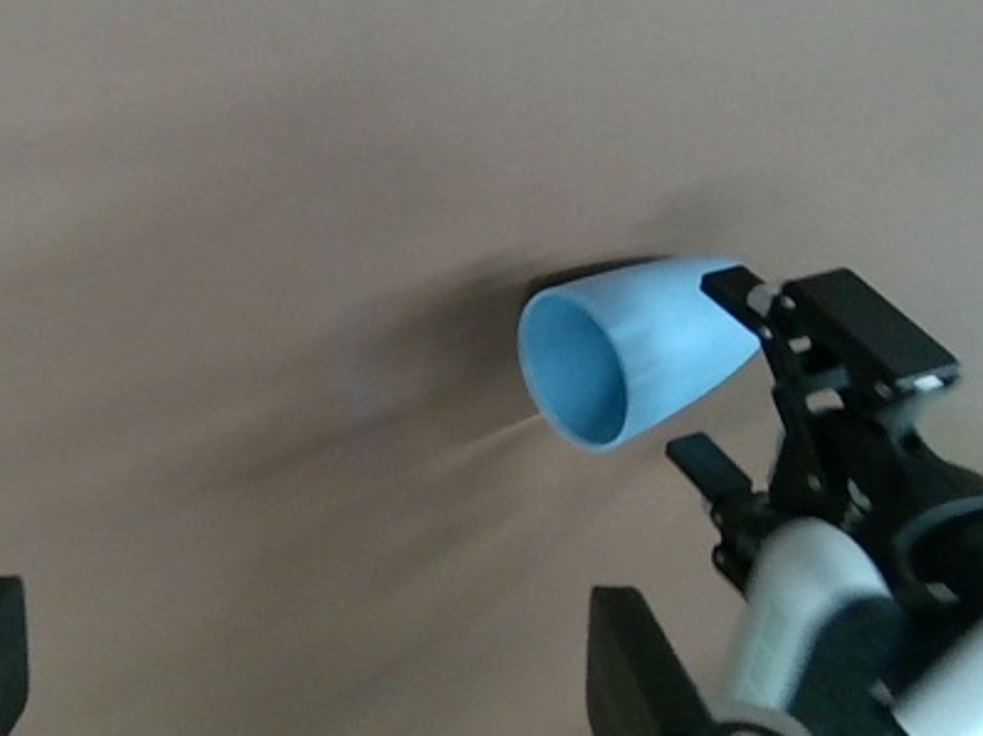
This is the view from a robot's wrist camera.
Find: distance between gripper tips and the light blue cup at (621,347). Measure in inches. 11.1 in.
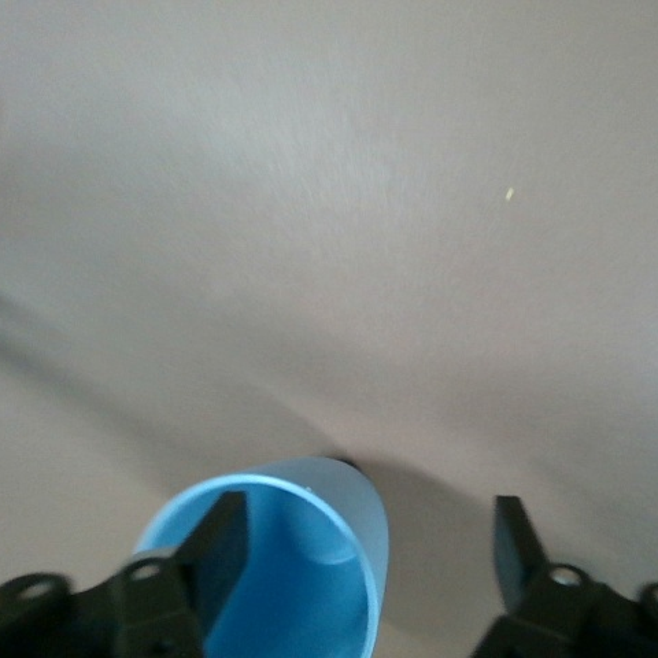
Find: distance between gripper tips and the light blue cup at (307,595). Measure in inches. 3.8 in.
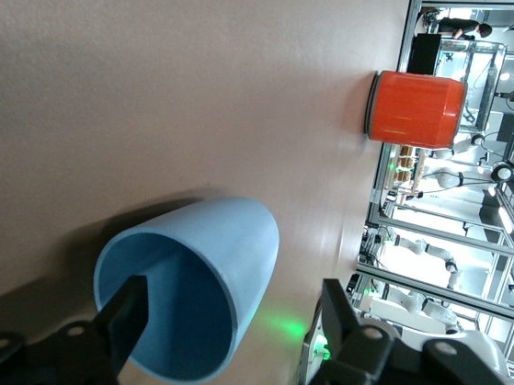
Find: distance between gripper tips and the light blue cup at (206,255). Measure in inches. 1.2 in.
